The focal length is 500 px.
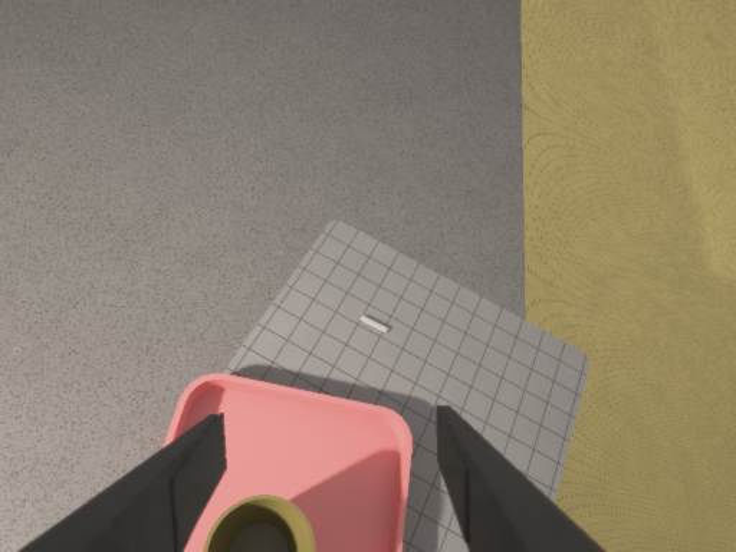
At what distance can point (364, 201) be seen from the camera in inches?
24.24

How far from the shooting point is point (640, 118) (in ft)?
6.299

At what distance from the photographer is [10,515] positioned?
0.394m

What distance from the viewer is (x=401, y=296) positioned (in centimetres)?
56.1

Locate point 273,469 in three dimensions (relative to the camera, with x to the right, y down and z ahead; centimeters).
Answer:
(-8.4, 17.3, 44.5)

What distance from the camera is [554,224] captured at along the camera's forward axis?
1562mm

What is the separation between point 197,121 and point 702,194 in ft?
5.965

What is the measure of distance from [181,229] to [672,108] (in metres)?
2.121

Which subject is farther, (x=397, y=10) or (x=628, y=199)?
(x=628, y=199)

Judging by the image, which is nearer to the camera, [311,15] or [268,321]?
[268,321]

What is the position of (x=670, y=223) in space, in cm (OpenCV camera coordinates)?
(101.4, -17.6, 167.1)

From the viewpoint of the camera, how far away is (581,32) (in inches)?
83.93

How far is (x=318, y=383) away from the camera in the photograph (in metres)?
0.494

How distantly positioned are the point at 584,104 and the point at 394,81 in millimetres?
1443

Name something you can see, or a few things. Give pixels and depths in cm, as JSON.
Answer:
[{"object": "tray", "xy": [306, 459], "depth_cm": 45.5}]

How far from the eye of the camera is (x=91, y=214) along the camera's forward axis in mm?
533

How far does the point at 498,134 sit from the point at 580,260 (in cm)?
92.3

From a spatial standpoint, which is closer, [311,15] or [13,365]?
[13,365]
